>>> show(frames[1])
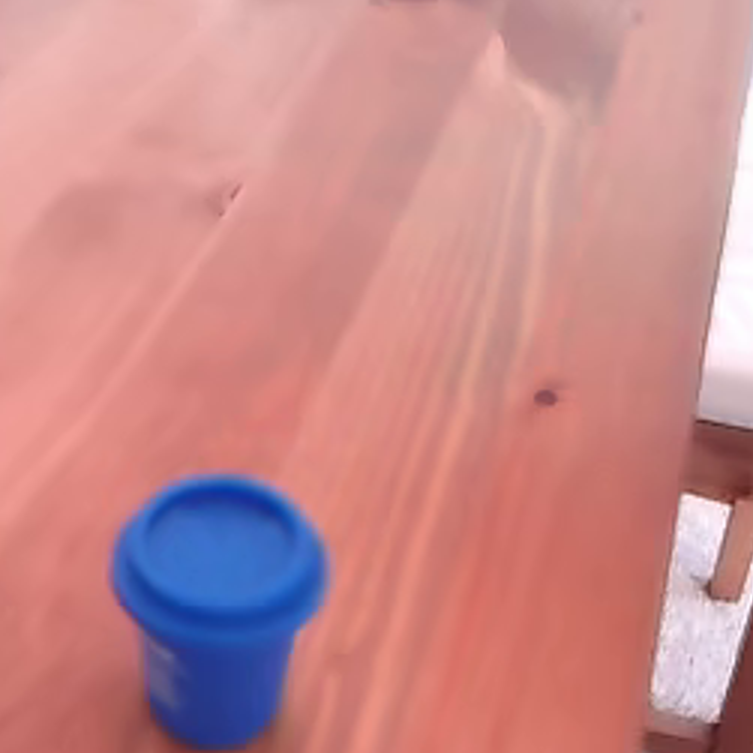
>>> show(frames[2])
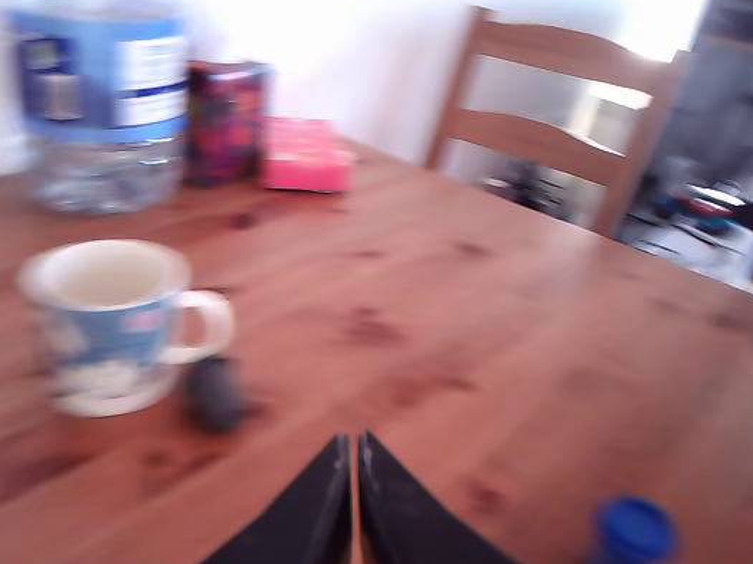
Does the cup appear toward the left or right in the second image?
left
